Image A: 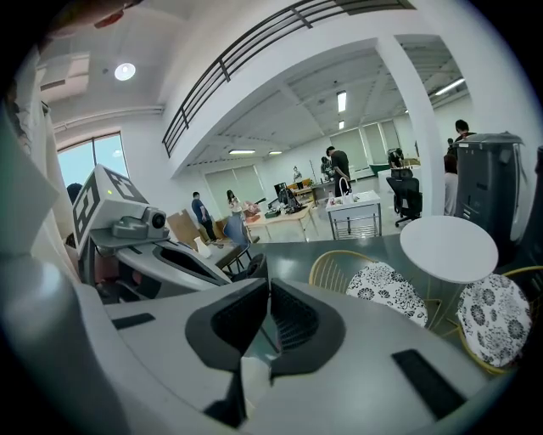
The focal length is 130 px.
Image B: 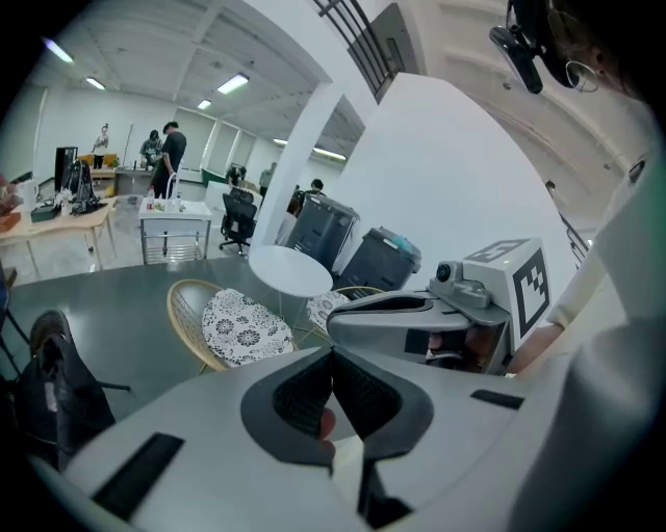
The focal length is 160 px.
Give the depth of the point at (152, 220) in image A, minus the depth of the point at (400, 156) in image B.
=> -149.1 cm
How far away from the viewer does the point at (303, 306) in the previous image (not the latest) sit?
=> approximately 6.6 cm
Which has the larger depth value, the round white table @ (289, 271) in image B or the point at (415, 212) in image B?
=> the point at (415, 212) in image B
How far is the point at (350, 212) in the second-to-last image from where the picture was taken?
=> approximately 149.3 cm
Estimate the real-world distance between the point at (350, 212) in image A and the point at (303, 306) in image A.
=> approximately 174.5 cm
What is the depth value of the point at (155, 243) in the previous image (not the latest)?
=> approximately 12.0 cm
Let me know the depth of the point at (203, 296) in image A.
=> approximately 6.6 cm
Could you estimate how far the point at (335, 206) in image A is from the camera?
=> approximately 154.7 cm
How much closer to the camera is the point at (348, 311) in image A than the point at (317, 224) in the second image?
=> 159.7 cm
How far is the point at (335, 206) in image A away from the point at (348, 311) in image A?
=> approximately 169.8 cm
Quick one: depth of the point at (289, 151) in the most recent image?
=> approximately 148.9 cm
